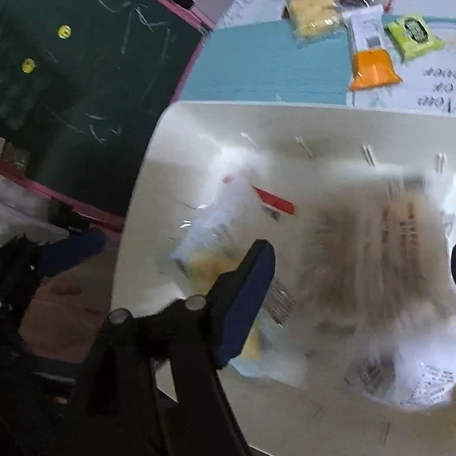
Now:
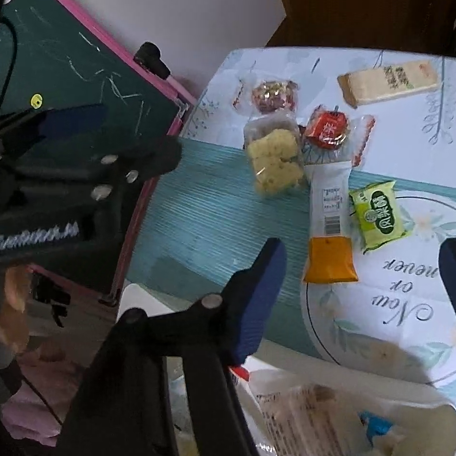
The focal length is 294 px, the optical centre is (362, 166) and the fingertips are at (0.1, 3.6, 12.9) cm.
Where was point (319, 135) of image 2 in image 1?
out of view
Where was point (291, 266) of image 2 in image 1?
[335, 87]
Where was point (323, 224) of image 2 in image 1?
[365, 42]
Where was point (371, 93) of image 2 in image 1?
out of view
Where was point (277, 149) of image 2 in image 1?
[317, 0]
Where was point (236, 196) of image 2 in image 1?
[279, 49]
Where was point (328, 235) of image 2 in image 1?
[371, 49]
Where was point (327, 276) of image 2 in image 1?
[373, 82]
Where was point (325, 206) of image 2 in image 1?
[365, 31]
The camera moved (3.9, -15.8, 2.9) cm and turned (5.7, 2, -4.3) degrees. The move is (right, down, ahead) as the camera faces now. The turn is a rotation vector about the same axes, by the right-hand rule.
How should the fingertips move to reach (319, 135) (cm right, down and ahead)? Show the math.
Match in image 1: out of view, so can't triangulate
Estimated depth ≈ 31.5 cm
Right of the camera = (x - centre x) × depth / focal length = (319 - 362) × 31.5 / 294 = -4.6 cm
Down from the camera = (y - centre y) × depth / focal length = (135 - 166) × 31.5 / 294 = -3.3 cm
Offset = (right, down, depth) - fingertips = (-4.6, -3.3, 31.5) - (0.1, 3.6, 12.9) = (-4.7, -6.9, 18.6) cm
Between the fingers? no
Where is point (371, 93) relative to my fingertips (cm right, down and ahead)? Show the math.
Match in image 1: out of view, so can't triangulate
Estimated depth ≈ 35.2 cm
Right of the camera ≈ 1.1 cm
Down from the camera ≈ -8.9 cm
Offset = (right, down, depth) - fingertips = (1.1, -8.9, 35.2) - (0.1, 3.6, 12.9) = (1.0, -12.5, 22.3) cm
Between the fingers? no
